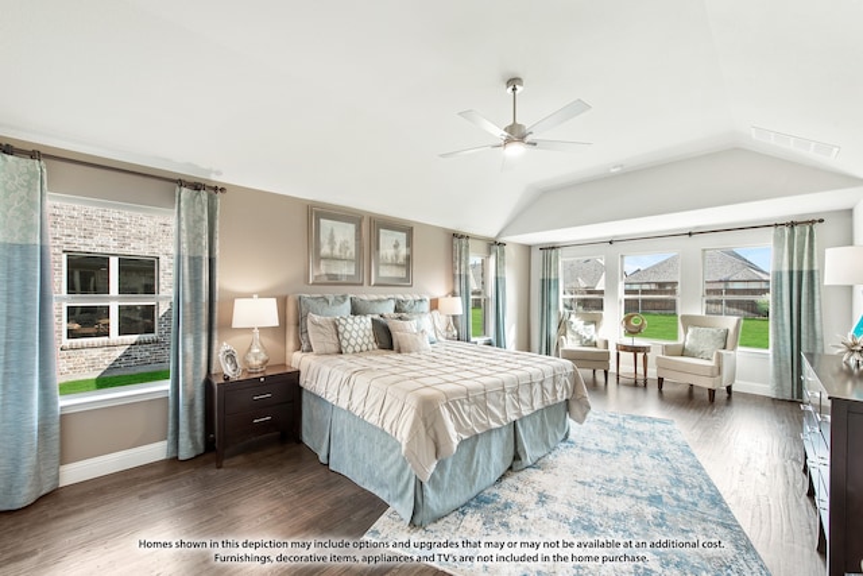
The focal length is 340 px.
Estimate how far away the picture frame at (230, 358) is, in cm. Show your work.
Edge pixels: (224, 342), (233, 379)
Physical span ≈ 31.4 cm
Apparent span = √((233 - 224)² + (379 - 342)²) = 38 px
Distance = focal length · physical span / apparent span = 340 · 31.4 / 38 = 280.9 cm
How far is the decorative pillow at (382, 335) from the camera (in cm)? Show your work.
Edge pixels: (378, 317), (385, 349)
Physical span ≈ 35.9 cm
Apparent span = √((385 - 378)² + (349 - 317)²) = 33 px
Distance = focal length · physical span / apparent span = 340 · 35.9 / 33 = 369.9 cm
